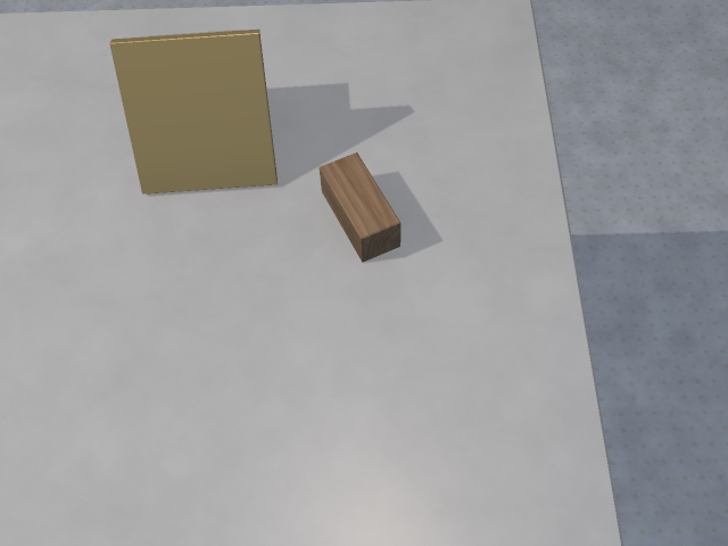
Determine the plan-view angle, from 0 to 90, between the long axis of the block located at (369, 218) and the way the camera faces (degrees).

23

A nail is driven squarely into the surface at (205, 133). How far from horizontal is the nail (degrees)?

25

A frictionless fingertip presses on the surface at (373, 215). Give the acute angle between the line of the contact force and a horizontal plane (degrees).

90

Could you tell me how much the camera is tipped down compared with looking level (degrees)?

58

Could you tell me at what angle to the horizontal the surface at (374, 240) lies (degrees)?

89

